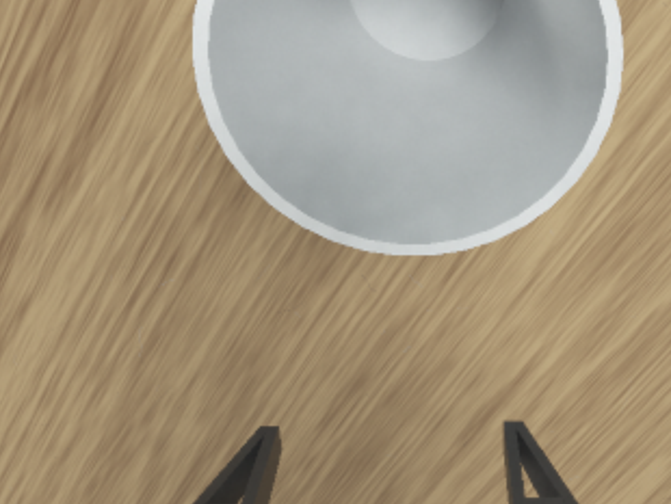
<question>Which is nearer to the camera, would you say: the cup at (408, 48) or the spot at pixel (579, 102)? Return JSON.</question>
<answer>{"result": "spot at pixel (579, 102)"}</answer>
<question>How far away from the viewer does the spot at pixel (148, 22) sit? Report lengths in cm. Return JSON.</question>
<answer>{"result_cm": 24.9}</answer>
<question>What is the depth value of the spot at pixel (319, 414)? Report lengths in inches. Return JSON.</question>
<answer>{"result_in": 13.2}</answer>
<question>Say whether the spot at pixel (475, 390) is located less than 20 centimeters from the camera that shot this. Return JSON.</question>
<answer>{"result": false}</answer>
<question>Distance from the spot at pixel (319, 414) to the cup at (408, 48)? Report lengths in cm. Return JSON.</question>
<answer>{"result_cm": 17.8}</answer>
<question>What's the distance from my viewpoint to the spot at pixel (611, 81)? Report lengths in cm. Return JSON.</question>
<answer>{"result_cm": 12.8}</answer>
